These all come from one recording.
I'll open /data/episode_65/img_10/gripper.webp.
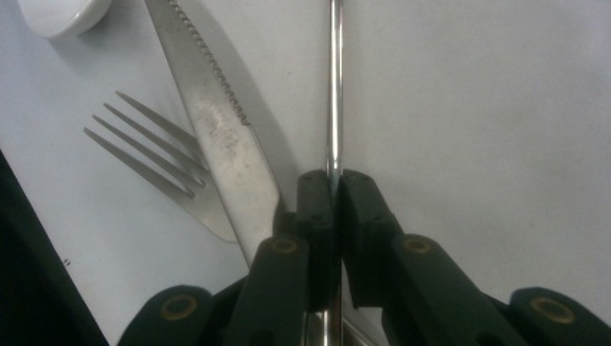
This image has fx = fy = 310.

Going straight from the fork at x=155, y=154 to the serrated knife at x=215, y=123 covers 3.4 cm.
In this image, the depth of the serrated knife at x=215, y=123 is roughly 10.5 cm.
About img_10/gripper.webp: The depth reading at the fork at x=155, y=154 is 12.1 cm.
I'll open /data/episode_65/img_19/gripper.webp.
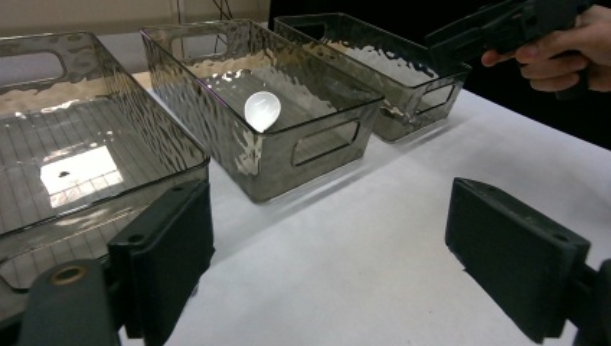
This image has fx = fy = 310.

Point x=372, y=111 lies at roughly 31.1 cm from the camera.
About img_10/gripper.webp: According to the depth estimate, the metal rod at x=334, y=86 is 11.1 cm from the camera.
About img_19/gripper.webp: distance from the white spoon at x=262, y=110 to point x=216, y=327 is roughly 24.6 cm
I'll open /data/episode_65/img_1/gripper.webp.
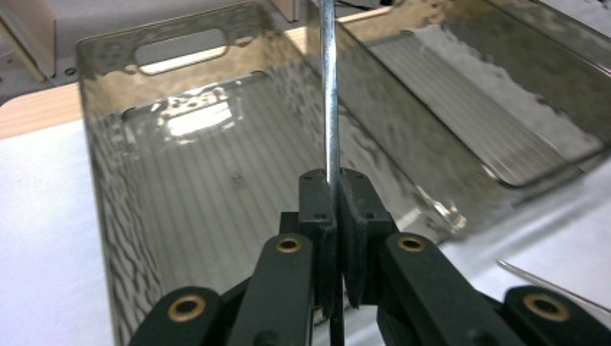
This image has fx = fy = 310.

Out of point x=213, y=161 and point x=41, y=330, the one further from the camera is point x=213, y=161.
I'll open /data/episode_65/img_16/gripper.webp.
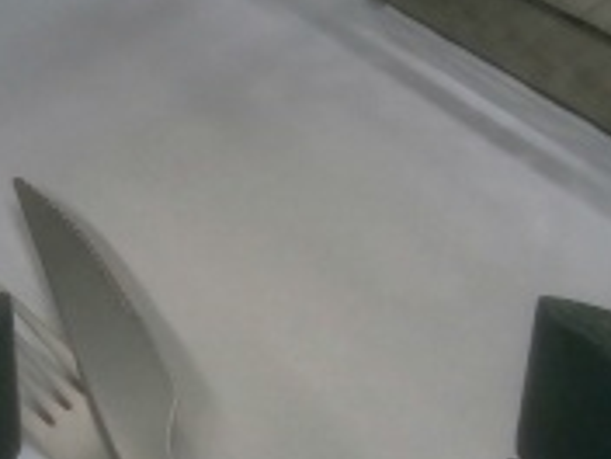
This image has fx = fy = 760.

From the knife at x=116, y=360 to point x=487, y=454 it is 9.3 cm.
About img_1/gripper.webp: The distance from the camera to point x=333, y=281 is 8.0 cm.
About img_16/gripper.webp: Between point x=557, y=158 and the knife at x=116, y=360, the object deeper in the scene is point x=557, y=158.
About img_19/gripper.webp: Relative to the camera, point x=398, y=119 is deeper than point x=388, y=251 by 10.8 cm.
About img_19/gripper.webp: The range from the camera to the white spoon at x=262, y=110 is 37.3 cm.
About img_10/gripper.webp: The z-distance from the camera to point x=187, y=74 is 10.7 cm.
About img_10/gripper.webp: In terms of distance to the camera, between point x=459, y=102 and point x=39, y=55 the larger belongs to point x=39, y=55.
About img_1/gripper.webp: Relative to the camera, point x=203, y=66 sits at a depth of 31.2 cm.
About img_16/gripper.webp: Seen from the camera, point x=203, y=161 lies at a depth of 24.7 cm.
